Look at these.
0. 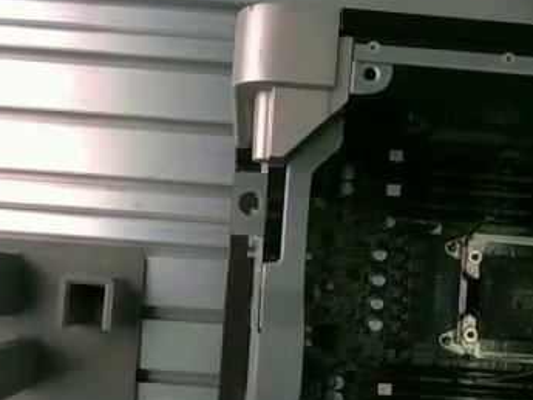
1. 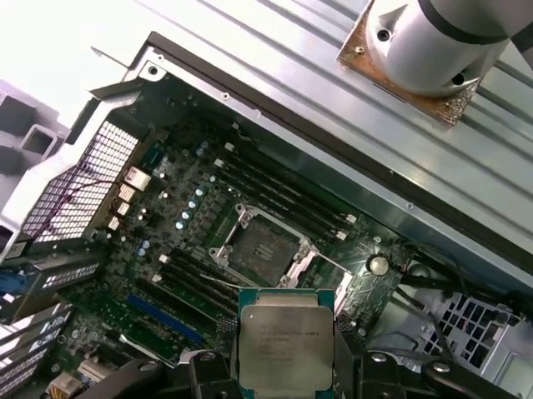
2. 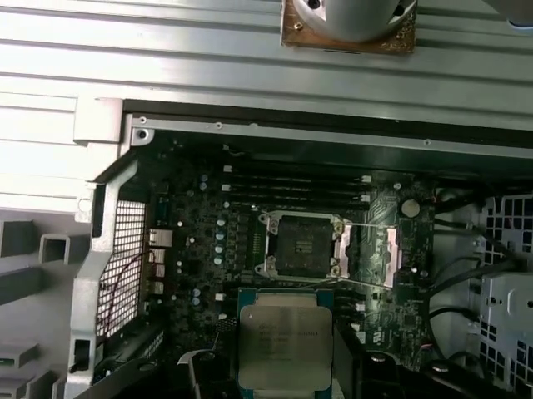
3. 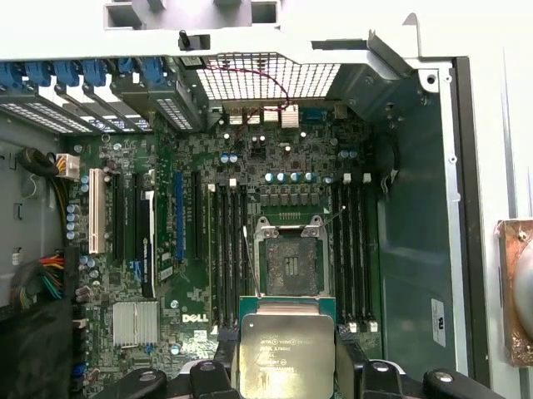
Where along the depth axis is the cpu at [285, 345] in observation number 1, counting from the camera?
0.149 meters
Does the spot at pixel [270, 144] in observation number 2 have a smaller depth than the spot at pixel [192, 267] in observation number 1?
Yes
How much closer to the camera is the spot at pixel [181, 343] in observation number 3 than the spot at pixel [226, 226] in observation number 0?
0.054 meters
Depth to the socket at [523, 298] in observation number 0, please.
0.369 meters
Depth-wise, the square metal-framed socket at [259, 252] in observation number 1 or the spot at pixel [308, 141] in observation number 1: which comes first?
The spot at pixel [308, 141] in observation number 1
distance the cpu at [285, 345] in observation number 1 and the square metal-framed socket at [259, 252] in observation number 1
0.207 meters
